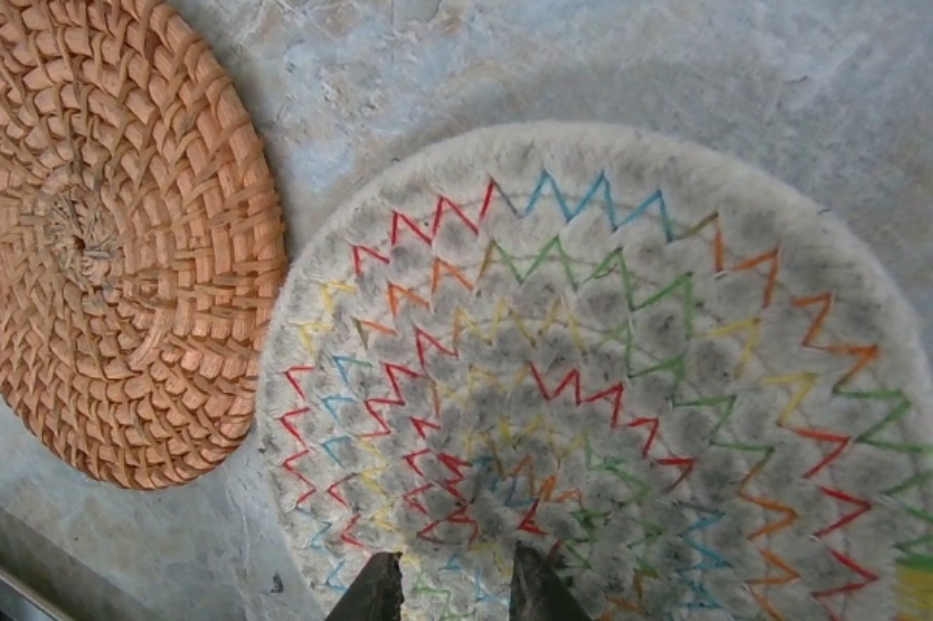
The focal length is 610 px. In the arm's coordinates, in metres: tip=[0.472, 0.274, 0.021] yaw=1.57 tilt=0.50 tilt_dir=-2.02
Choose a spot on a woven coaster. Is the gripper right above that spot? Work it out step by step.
Woven coaster: pixel (589, 343)
Spot straight below the gripper: (469, 566)
Error right in the picture ≈ 0.018 m
Error up in the picture ≈ 0.039 m
Picture right, in the arm's axes = (cos(yaw), sin(yaw)) = (cos(1.57), sin(1.57)) = (0.001, 1.000)
Picture up, in the arm's axes = (-sin(yaw), cos(yaw)) = (-1.000, 0.001)
Move = error right × picture right + error up × picture up = 0.018 × (0.001, 1.000) + 0.039 × (-1.000, 0.001) = (-0.039, 0.018) m
Goal = tip + move = (0.472, 0.274) + (-0.039, 0.018) = (0.433, 0.292) m
Length of the move = √((-0.039)² + 0.018²) = 0.043 m
Lined up (within 0.02 m)? 0.043 ≥ 0.02, so no
